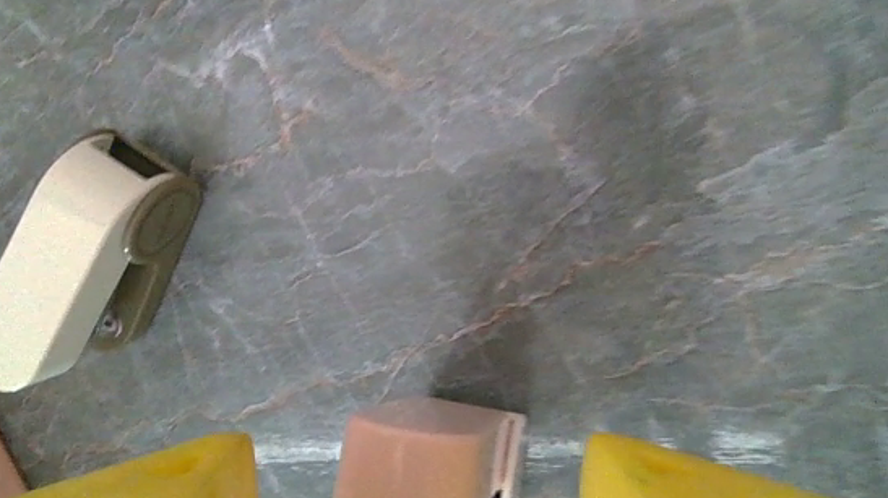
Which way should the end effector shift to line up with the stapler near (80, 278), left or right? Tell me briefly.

Measured against the claw, the stapler near (80, 278) lies left.

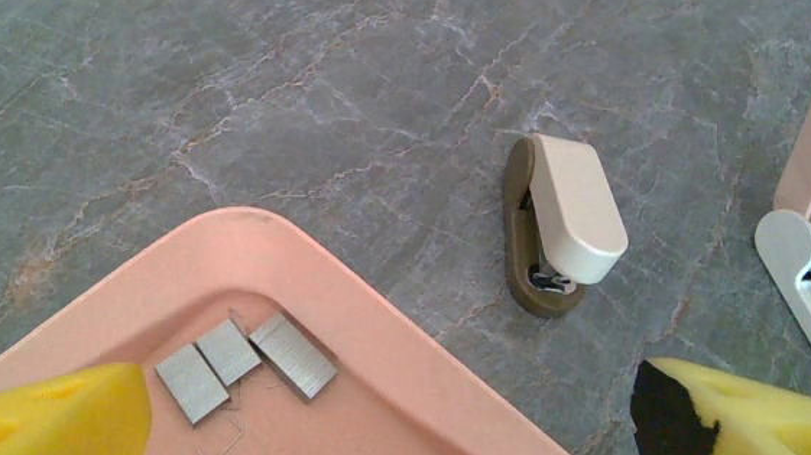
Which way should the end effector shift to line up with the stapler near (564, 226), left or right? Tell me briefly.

Measured against the claw, the stapler near (564, 226) lies right.

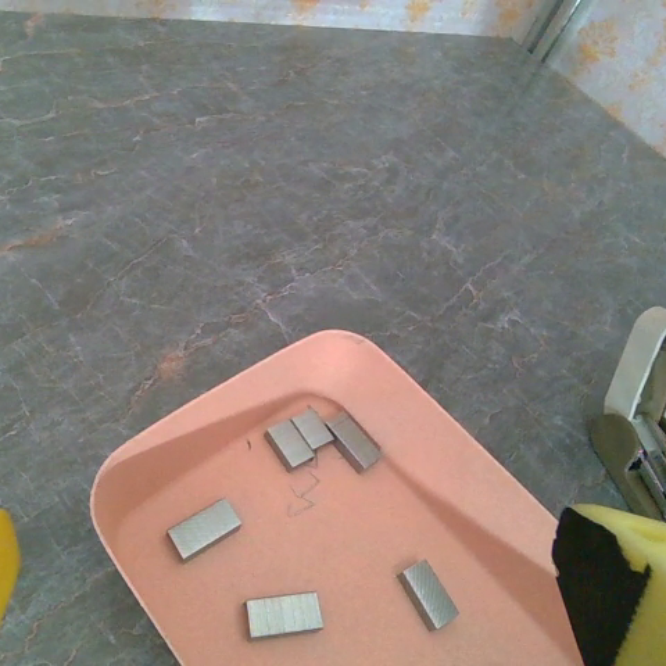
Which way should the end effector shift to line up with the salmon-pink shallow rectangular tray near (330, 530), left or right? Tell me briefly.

Measured against the claw, the salmon-pink shallow rectangular tray near (330, 530) lies right.

